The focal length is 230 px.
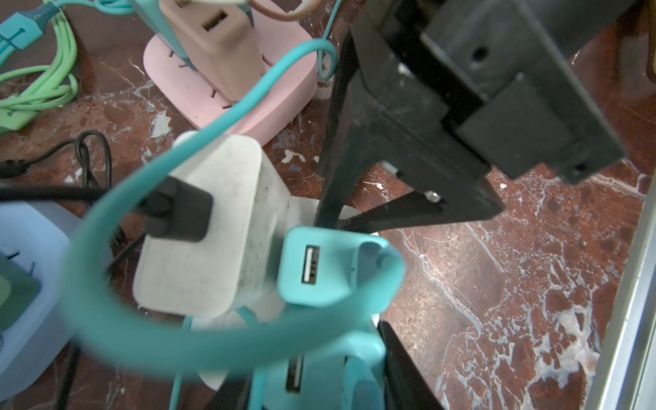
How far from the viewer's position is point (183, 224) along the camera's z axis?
0.064 metres

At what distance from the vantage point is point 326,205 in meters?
0.099

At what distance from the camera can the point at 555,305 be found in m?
0.155

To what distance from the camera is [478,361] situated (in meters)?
0.146

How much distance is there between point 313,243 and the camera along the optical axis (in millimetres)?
83

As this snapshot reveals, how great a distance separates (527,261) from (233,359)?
7.68 inches

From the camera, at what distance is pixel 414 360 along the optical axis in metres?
0.145

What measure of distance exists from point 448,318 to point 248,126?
173mm

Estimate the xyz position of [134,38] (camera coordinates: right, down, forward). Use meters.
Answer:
(-0.160, -0.129, 0.191)

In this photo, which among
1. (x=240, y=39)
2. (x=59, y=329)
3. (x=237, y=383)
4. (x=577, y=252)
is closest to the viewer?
(x=237, y=383)

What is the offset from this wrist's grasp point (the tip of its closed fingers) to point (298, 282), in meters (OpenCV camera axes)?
(-0.009, -0.025, -0.014)

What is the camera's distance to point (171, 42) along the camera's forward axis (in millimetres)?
127

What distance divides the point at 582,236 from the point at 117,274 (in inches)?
12.73

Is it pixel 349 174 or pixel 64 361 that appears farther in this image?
pixel 64 361

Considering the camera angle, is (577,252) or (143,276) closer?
(143,276)

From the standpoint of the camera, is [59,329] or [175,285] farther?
[59,329]

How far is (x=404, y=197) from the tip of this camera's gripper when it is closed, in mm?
65

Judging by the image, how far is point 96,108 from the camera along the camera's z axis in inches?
6.95

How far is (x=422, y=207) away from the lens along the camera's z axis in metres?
0.096

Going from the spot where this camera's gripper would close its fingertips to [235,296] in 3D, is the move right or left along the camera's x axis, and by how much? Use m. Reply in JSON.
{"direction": "left", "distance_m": 0.026}

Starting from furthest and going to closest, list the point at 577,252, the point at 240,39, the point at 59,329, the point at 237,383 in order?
1. the point at 577,252
2. the point at 59,329
3. the point at 240,39
4. the point at 237,383

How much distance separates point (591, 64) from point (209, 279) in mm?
322

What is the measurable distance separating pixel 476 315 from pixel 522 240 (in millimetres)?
61

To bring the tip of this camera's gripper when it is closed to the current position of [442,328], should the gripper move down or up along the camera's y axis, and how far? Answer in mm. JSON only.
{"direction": "down", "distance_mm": 25}

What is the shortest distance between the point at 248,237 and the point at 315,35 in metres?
0.190

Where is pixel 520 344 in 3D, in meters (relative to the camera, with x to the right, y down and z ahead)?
(0.125, 0.085, 0.149)

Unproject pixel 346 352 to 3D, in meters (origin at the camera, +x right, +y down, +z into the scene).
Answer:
(0.006, 0.045, 0.075)
